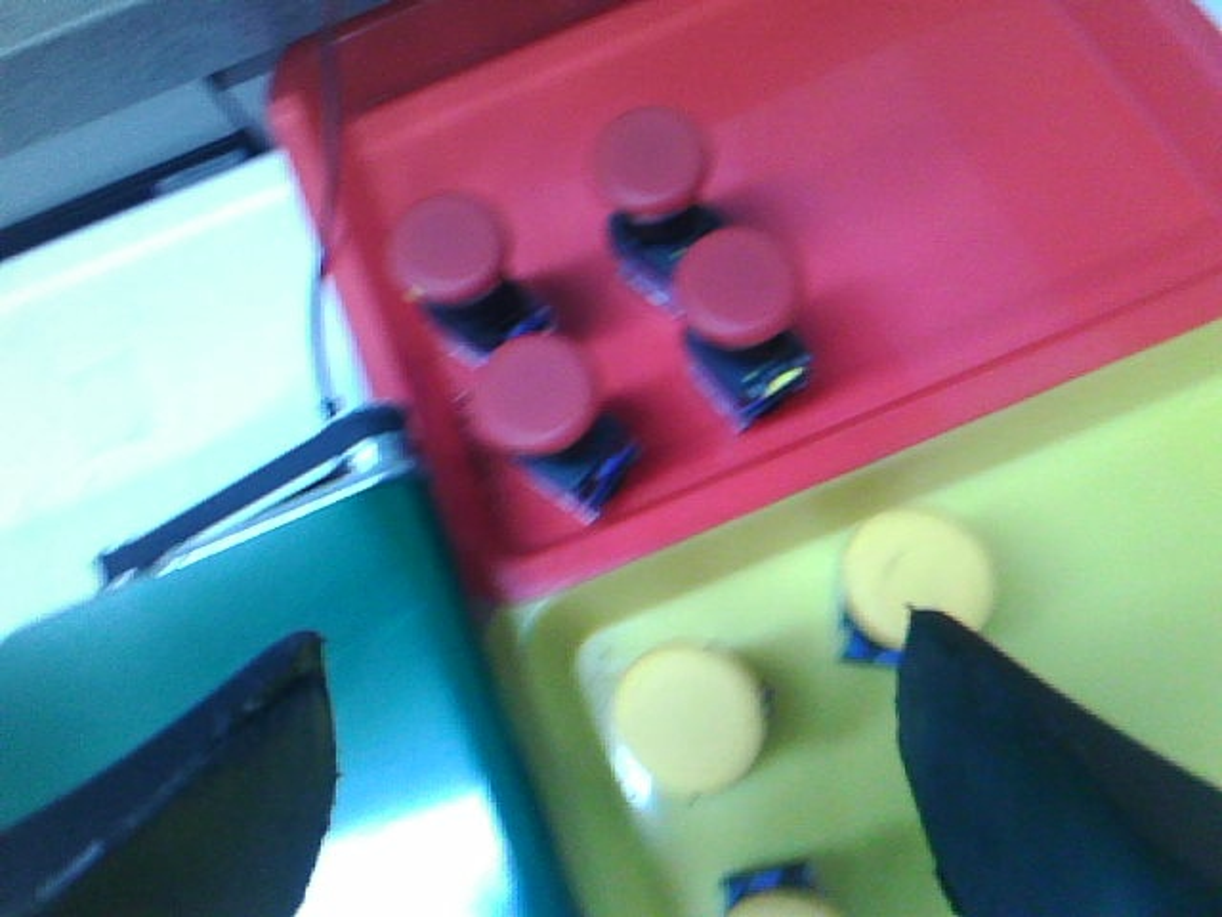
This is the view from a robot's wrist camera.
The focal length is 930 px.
For a grab at the centre of this view, which way would the grab be too far relative to the yellow tray @ (1089, 486), right or left? Format: JSON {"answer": "left"}
Is the red tray @ (986, 176)'s pixel x-coordinate less than half the image width? Format: JSON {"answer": "no"}
Would a gripper starting at the right edge of the image have less or more risk of hitting the red tray @ (986, 176) than one at the left edge? Format: JSON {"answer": "more"}
To pass between the yellow button @ (909, 558) and the red cap @ (531, 405) without going around either, which side of the red cap @ (531, 405) should the fingers skim past, right or left? Format: JSON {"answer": "right"}
Would a gripper entering from the left border of the photo reach the yellow tray @ (1089, 486) sooner than one entering from the right border? Format: JSON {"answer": "no"}
